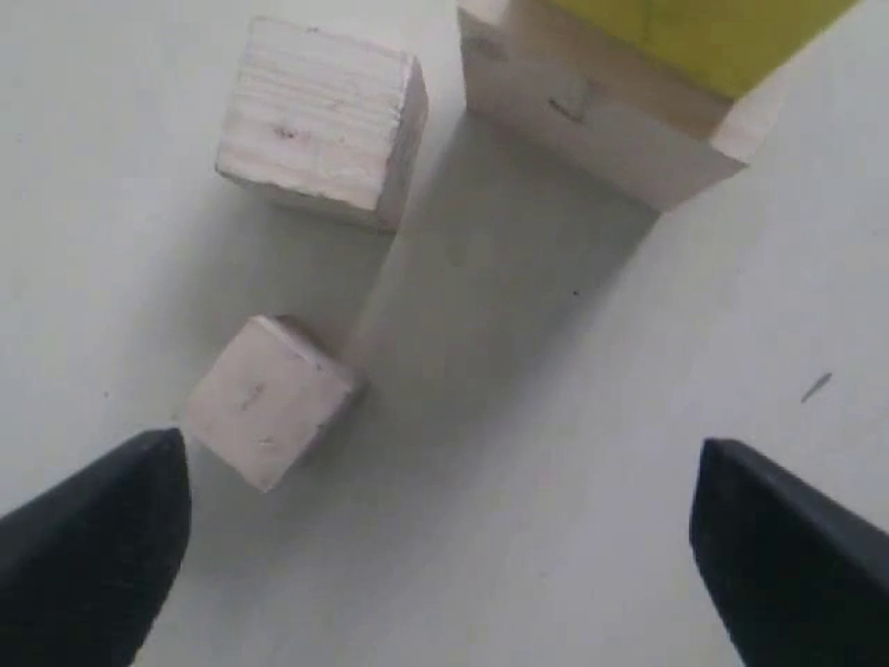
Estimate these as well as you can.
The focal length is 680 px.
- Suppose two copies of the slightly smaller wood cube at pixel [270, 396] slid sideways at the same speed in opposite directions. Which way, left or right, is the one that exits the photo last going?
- right
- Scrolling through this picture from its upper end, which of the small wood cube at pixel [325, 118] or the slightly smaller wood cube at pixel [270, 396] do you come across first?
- the small wood cube
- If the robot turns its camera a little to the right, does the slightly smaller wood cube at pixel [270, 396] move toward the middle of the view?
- no
